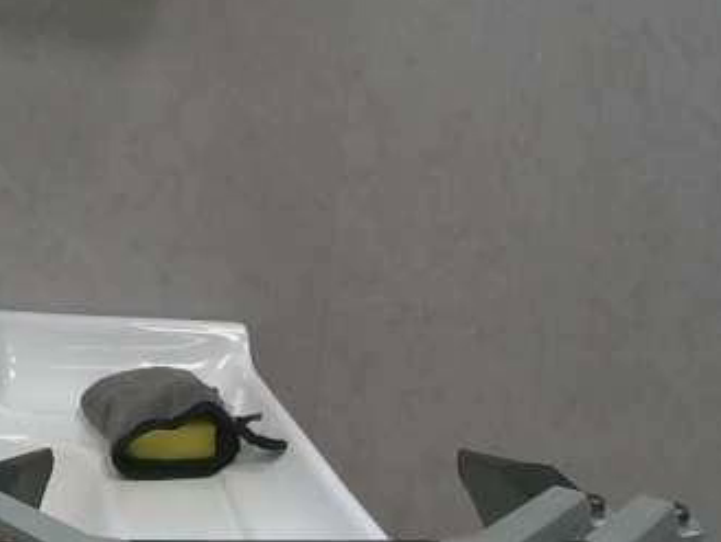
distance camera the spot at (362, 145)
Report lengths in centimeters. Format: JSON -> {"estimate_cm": 82}
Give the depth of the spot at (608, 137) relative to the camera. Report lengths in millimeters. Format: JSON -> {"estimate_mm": 906}
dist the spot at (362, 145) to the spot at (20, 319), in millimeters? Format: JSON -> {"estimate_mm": 356}
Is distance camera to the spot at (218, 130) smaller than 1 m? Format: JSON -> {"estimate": true}
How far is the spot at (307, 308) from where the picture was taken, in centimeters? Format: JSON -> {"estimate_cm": 83}
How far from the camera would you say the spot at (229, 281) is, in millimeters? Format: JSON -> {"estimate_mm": 799}
